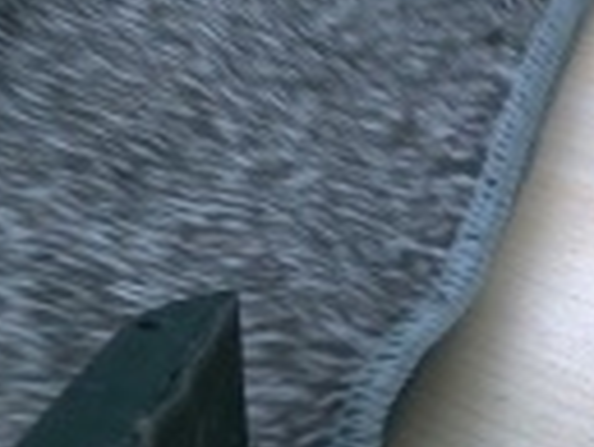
**Question:** Which is nearer in depth, point (559,168) or point (278,430)?
**Answer:** point (278,430)

**Question:** What depth does the camera see point (490,403) at? (Unit: cm) No need to be exact. Leave out the unit.
**Answer:** 14

**Question:** Quick sanity check: point (333,182) more than 20 centimeters out from the camera? (Y/N)
**Answer:** N

**Question:** What's the additional depth of point (315,182) compared with point (283,435)? (Unit: cm) No need to be exact. Leave out the unit.
**Answer:** 3

**Question:** distance camera point (347,329)
(Unit: cm) No need to be exact. Leave out the unit.
**Answer:** 14

